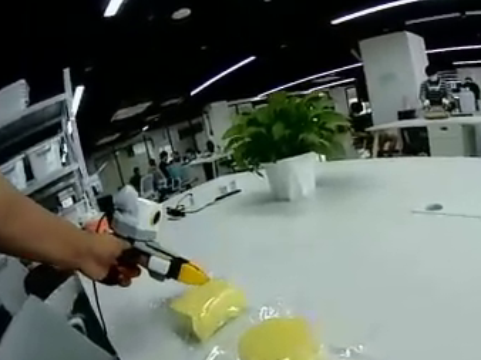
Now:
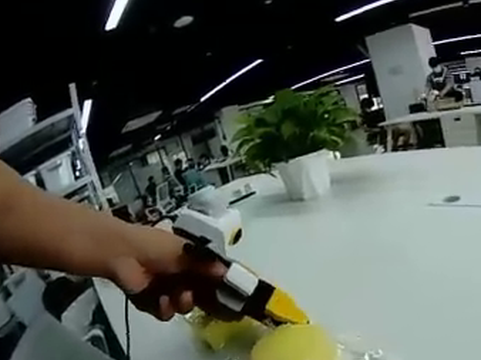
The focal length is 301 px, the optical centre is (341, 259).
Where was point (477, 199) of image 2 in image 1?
[460, 209]
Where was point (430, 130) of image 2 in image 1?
[417, 137]
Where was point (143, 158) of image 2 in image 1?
[129, 148]
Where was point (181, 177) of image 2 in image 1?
[165, 169]
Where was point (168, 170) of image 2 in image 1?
[154, 161]
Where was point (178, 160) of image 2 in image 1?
[164, 152]
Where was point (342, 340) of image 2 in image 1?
[325, 334]
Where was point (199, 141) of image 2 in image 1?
[186, 135]
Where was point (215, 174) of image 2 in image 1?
[200, 169]
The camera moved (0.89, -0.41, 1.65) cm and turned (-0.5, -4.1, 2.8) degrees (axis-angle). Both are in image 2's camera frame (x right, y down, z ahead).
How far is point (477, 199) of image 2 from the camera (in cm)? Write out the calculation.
Same point in image 1: (460, 209)
Lens distortion: too large to triangulate
Depth: about 54.3 cm
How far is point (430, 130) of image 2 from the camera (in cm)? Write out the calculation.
Same point in image 1: (417, 137)
Lens distortion: too large to triangulate
Depth: about 349.0 cm
